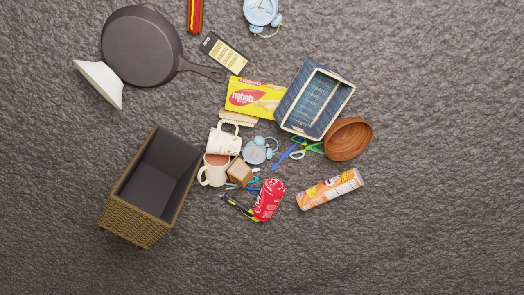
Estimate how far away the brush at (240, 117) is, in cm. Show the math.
Edge pixels: (218, 112), (256, 123)
Physical size across the line of sight ~ 11.6 cm
Size in the image = sqrt((256 - 218)**2 + (123 - 112)**2) = 40 px
Focal length ~ 380 px
Distance from the camera = focal length * physical size / size in the image = 380 * 11.6 / 40 = 110.2 cm
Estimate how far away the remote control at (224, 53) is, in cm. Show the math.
Edge pixels: (204, 39), (243, 68)
Physical size across the line of sight ~ 13.2 cm
Size in the image = sqrt((243 - 204)**2 + (68 - 39)**2) = 49 px
Distance from the camera = focal length * physical size / size in the image = 380 * 13.2 / 49 = 102.4 cm
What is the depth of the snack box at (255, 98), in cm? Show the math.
Edge pixels: (227, 91), (279, 103)
Physical size across the line of sight ~ 15.2 cm
Size in the image = sqrt((279 - 227)**2 + (103 - 91)**2) = 53 px
Distance from the camera = focal length * physical size / size in the image = 380 * 15.2 / 53 = 109.0 cm
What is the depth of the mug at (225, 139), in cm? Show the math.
Edge pixels: (223, 119), (223, 155)
Physical size across the line of sight ~ 10.9 cm
Size in the image = 155 - 119 = 36 px
Distance from the camera = focal length * physical size / size in the image = 380 * 10.9 / 36 = 115.1 cm
